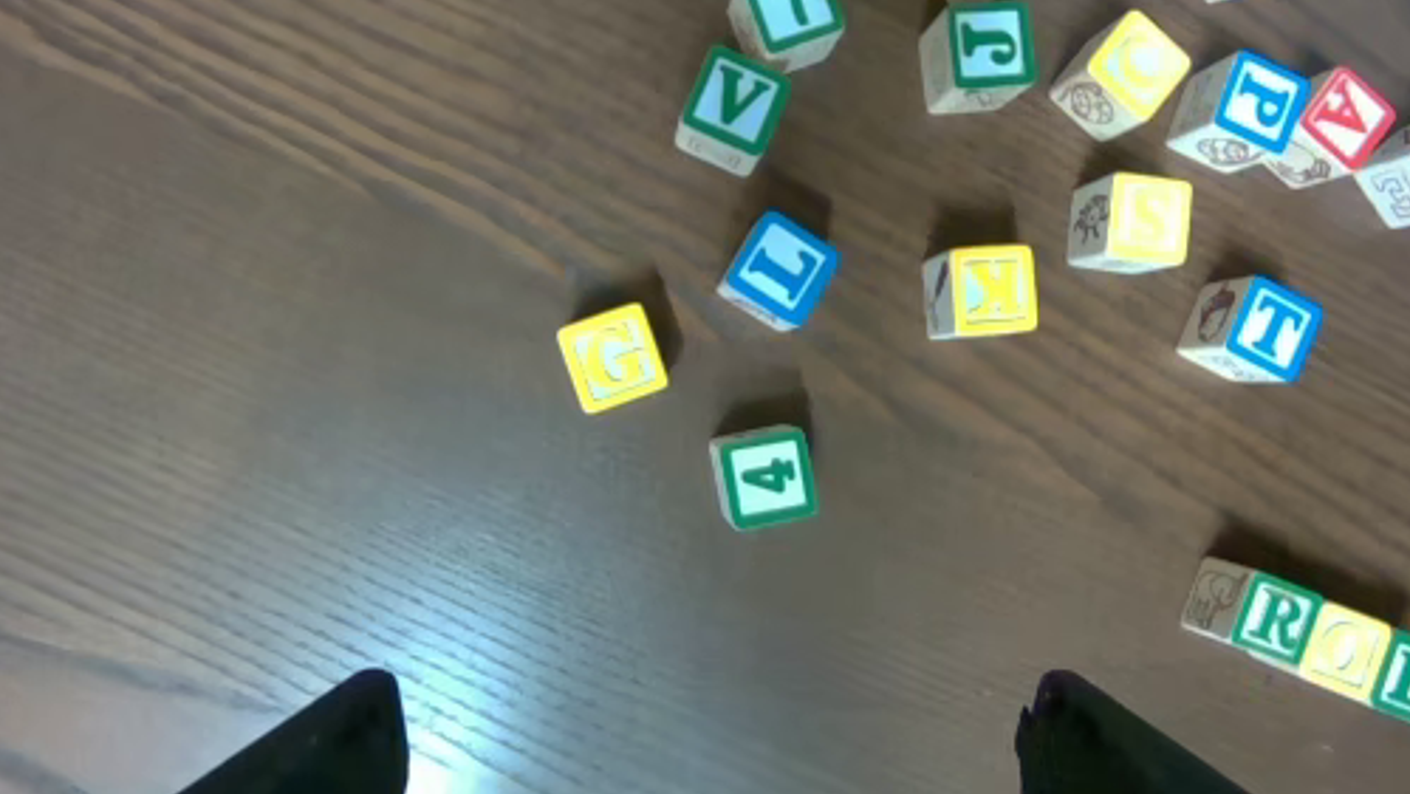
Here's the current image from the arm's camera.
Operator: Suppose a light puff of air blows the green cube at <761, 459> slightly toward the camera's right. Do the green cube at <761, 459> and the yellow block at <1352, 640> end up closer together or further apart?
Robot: closer together
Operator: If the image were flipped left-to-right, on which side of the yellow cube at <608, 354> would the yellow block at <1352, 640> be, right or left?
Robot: left
